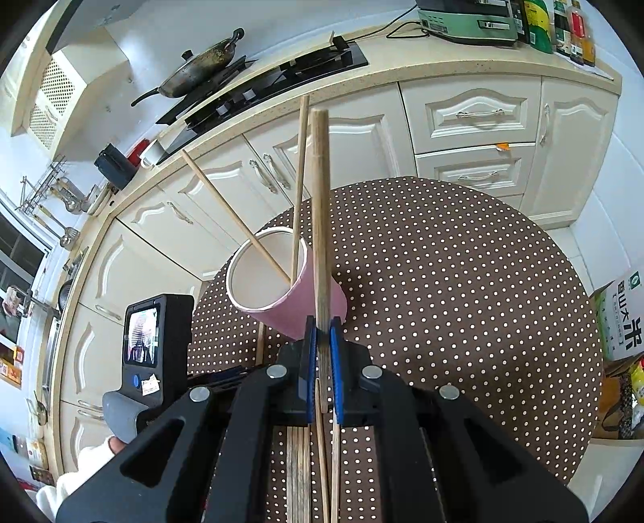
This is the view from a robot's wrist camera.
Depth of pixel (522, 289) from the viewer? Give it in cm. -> 19.4 centimeters
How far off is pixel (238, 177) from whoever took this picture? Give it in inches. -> 26.9 inches
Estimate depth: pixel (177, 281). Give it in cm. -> 115.3 centimeters
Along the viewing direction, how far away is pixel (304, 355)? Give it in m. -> 0.088 meters
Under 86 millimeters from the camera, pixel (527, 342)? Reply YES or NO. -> NO
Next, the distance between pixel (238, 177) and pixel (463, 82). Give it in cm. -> 66.1 centimeters
